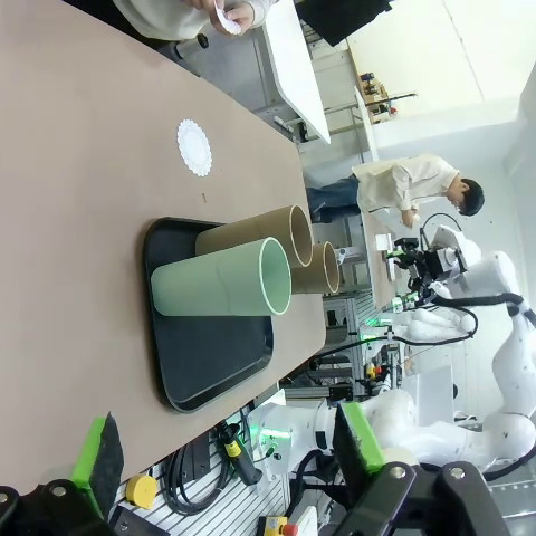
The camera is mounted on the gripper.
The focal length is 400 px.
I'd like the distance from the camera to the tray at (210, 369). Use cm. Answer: The camera is 59 cm from the tray at (210, 369).
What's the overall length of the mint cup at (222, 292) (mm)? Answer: I'd guess 172 mm.
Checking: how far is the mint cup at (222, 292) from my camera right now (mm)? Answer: About 436 mm.
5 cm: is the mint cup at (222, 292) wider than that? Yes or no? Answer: yes
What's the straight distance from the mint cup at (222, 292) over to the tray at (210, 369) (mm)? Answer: About 201 mm apart.
